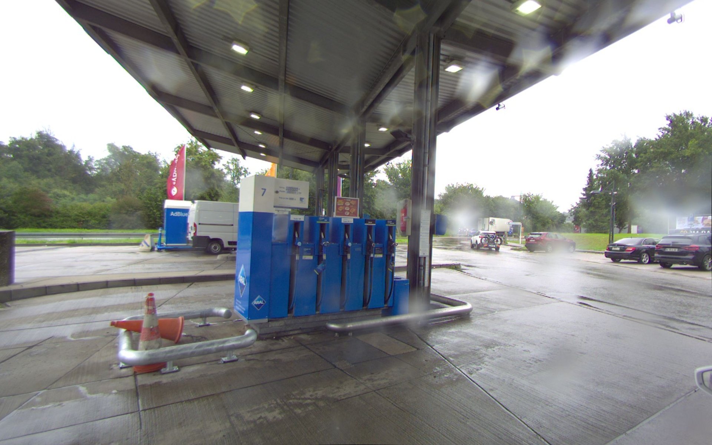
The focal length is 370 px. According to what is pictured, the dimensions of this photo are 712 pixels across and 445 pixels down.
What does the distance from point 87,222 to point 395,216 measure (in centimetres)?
4170

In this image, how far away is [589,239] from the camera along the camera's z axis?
38.0 m

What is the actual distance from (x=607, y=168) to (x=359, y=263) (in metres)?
53.2

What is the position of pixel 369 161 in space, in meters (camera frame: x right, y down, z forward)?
(0.79, -4.25, 25.49)

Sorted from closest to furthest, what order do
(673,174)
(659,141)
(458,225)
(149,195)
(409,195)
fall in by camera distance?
1. (409,195)
2. (149,195)
3. (659,141)
4. (673,174)
5. (458,225)

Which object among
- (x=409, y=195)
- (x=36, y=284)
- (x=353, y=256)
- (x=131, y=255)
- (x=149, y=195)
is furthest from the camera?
(x=149, y=195)

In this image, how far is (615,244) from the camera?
20385 mm

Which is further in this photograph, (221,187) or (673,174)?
(673,174)

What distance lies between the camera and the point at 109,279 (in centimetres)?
804

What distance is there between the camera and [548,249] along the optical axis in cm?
2918

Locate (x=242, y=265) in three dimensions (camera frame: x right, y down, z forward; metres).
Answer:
(-1.51, 0.50, 4.74)

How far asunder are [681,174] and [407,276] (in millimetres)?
49394

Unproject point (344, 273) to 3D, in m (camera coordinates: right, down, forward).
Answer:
(-0.20, 0.67, 5.26)

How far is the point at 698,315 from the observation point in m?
6.58

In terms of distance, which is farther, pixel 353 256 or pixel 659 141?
pixel 659 141

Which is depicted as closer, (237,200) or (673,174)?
(237,200)

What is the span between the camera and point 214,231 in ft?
56.6

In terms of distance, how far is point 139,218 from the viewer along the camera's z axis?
132 feet

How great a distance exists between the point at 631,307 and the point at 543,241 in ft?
80.4

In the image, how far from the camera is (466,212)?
7790cm

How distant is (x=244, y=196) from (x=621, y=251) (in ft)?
72.9

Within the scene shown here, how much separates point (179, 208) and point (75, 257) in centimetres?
580

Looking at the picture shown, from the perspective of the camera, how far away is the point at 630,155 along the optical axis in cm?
4687
